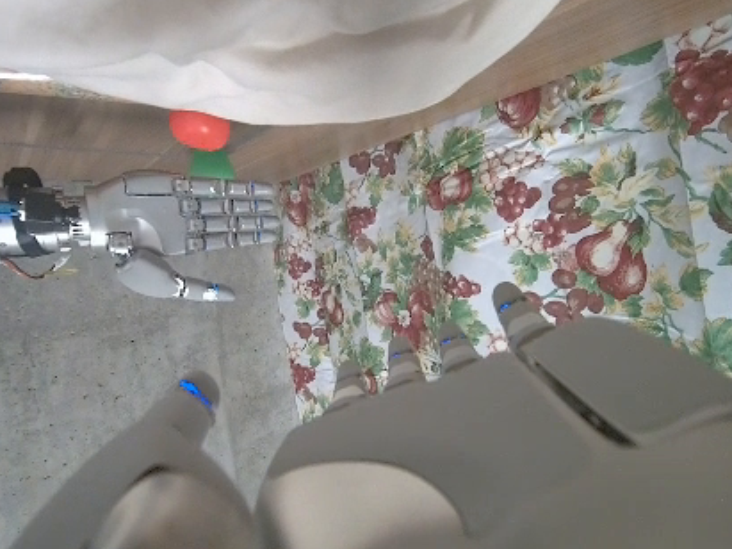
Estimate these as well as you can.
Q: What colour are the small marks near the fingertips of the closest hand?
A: They are blue.
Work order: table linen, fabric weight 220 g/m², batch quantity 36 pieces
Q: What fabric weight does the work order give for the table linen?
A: 220 g/m²
Q: distance from point column 73, row 154 to point column 132, row 11? In centimetres, please. Reply in plain English.
A: Approximately 51.9 centimetres.
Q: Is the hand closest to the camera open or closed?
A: It is open, with its thumb held apart from its fingers.
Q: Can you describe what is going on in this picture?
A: A large grey robotic hand fills the foreground, reaching over a cloth printed with fruit and leaves, with another robotic hand visible to the left. Near that second hand are a rounded red object and something green, beside a wood-look surface. Pale cream fabric hangs across the top, and a speckled grey surface shows at the lower left.
